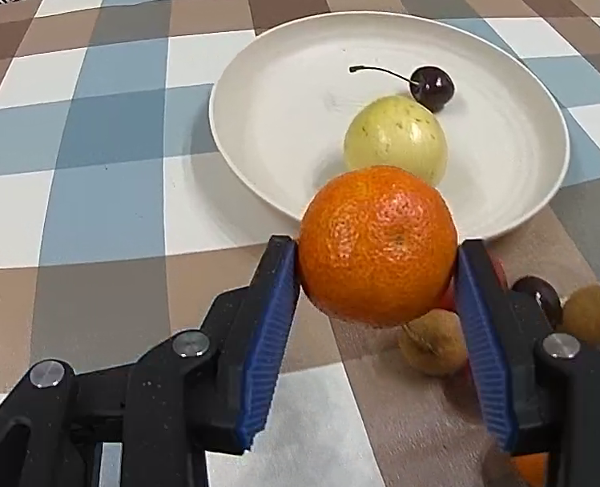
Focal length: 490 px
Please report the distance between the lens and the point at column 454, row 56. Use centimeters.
around 30.4 centimeters
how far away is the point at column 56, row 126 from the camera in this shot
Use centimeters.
around 27.6 centimeters
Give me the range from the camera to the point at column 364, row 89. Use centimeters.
around 29.4 centimeters
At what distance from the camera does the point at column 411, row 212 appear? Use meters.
around 0.114 meters
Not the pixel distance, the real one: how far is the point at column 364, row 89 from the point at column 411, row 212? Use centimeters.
around 20.2 centimeters
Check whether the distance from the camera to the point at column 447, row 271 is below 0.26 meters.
yes
